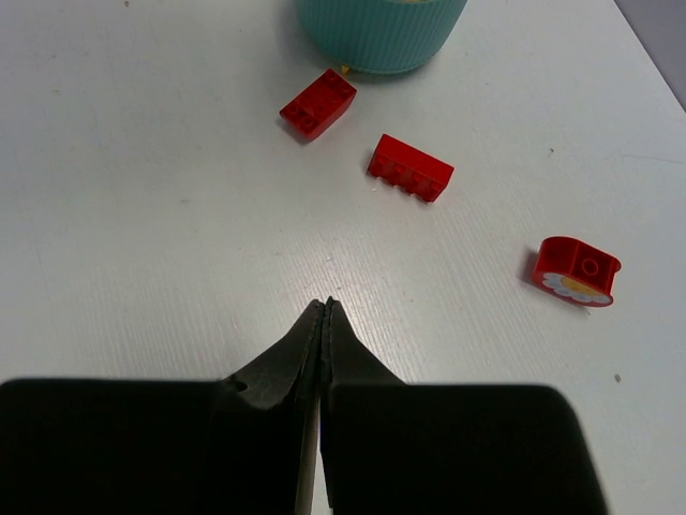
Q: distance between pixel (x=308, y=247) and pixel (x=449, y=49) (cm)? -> 24.7 cm.
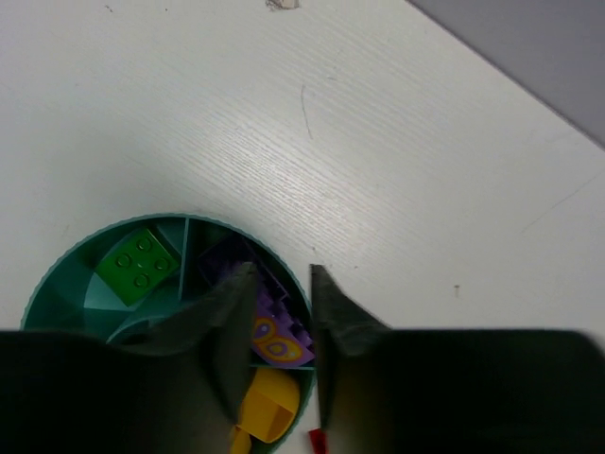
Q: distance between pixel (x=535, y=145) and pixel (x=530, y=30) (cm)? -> 8.9 cm.
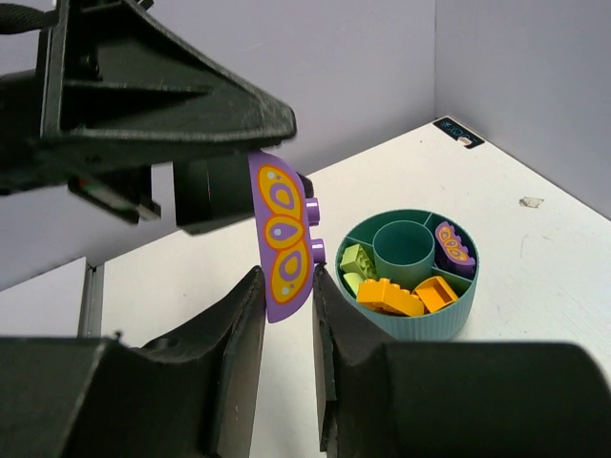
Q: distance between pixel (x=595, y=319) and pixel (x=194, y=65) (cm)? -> 46.9 cm.
